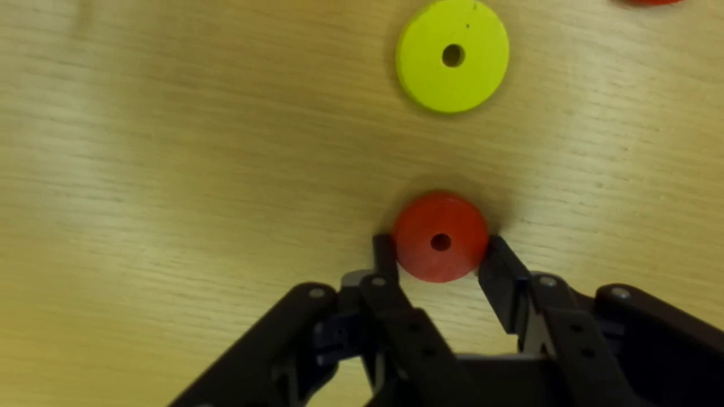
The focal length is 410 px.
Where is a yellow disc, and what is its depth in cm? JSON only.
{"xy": [453, 48], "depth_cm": 13.7}
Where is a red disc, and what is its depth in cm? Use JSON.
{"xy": [441, 236], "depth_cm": 16.2}
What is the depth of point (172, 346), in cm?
19.3
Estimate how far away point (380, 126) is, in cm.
15.4
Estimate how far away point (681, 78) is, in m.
0.15
